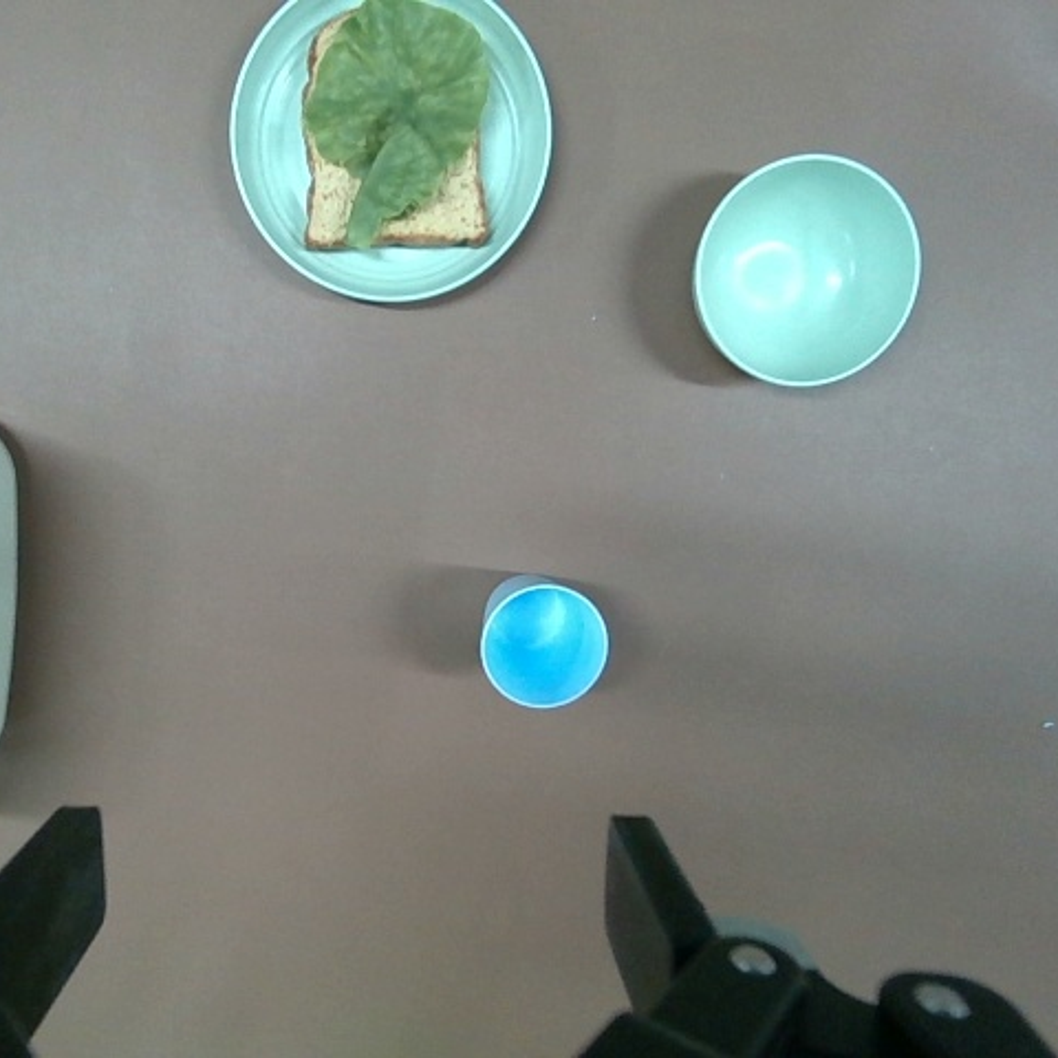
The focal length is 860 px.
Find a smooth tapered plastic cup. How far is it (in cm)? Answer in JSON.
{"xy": [543, 633], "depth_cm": 58.3}
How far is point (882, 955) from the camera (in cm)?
64.1
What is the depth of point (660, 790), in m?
0.621
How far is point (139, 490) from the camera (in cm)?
58.7
